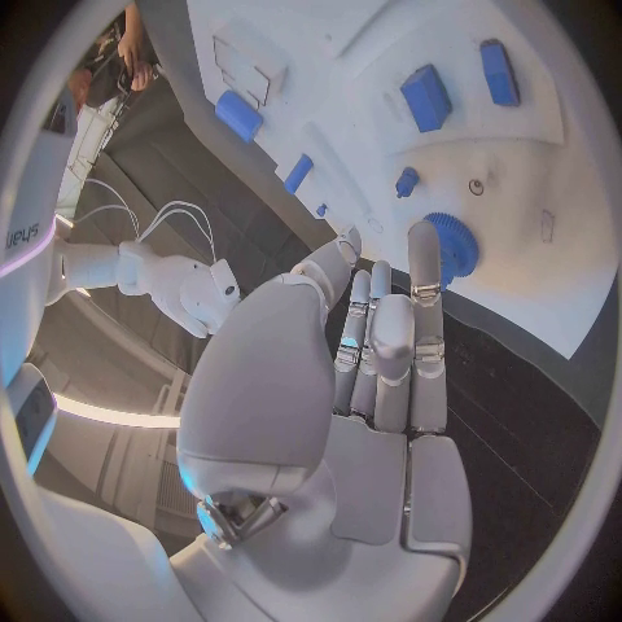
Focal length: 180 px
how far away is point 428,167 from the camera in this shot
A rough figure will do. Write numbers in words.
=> Nine centimetres
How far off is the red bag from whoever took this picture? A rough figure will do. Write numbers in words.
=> No red bag in view
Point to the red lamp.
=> Not found
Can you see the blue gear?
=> Yes
